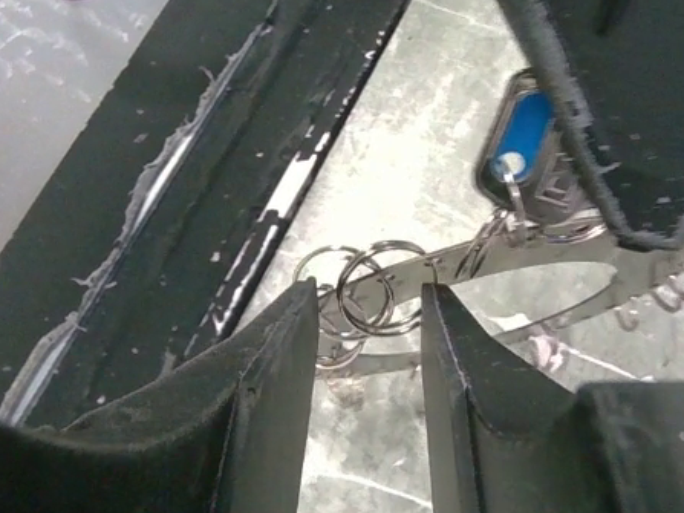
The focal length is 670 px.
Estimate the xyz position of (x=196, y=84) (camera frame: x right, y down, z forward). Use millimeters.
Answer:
(-73, -88, 340)

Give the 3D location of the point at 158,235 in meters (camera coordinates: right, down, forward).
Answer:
(-0.085, -0.011, 0.318)

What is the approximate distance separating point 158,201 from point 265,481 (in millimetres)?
248

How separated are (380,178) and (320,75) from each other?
66 mm

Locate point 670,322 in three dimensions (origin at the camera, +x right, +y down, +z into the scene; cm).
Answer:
(13.9, 2.8, 27.2)

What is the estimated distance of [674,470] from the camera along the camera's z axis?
0.03 m

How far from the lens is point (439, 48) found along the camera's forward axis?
0.33 m

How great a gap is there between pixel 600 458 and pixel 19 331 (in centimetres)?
32.1

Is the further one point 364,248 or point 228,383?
point 364,248

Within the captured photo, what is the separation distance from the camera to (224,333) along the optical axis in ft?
0.99

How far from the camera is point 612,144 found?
0.10 m

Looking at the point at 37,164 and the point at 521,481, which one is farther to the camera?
the point at 37,164

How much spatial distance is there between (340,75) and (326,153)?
44 mm

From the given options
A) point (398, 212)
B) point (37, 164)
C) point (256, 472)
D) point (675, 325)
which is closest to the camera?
point (256, 472)

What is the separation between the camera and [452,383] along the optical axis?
0.09 meters

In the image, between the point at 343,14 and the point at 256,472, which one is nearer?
the point at 256,472

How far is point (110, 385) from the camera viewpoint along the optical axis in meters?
0.30

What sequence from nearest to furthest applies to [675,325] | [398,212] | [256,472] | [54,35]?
1. [256,472]
2. [675,325]
3. [398,212]
4. [54,35]

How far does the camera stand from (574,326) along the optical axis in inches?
10.93

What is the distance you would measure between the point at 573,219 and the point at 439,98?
19.6 centimetres

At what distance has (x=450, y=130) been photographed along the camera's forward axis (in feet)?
1.04

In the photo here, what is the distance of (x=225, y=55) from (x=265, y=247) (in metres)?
0.11

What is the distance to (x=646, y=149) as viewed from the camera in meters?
0.10
